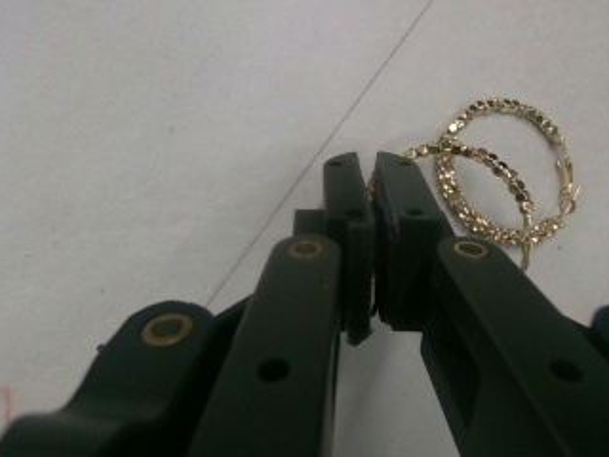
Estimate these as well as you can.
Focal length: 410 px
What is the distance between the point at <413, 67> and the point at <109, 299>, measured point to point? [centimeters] 10.1
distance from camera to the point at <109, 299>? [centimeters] 9.8
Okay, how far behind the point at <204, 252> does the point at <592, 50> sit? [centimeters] 2.4
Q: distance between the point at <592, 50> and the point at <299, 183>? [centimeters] 10.8
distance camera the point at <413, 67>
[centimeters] 11.7
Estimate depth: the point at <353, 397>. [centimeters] 10.0
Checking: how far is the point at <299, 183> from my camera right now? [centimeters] 10.8
